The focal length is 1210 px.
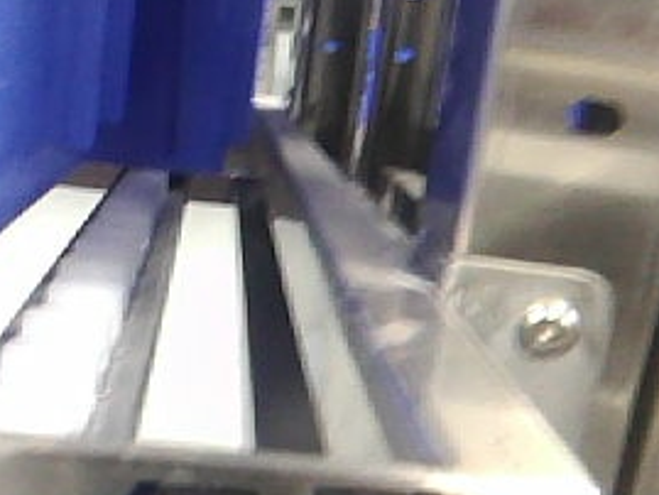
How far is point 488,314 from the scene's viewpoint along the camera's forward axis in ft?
0.899

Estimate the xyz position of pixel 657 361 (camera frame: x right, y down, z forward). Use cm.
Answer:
(7.8, 2.7, 29.2)

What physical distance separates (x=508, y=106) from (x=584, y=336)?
5.9 centimetres

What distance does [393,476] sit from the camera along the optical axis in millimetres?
113

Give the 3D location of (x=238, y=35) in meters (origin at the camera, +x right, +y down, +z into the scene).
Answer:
(-0.044, -0.103, 0.594)

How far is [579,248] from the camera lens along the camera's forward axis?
27.3 cm

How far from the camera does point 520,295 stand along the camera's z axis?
273mm

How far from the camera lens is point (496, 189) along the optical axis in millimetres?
265

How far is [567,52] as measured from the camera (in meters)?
0.257

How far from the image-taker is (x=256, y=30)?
2.328 ft

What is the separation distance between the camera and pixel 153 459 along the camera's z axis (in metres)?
0.115

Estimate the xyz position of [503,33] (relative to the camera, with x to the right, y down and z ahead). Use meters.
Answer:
(0.036, -0.044, 0.254)

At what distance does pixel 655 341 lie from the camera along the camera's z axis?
290 mm
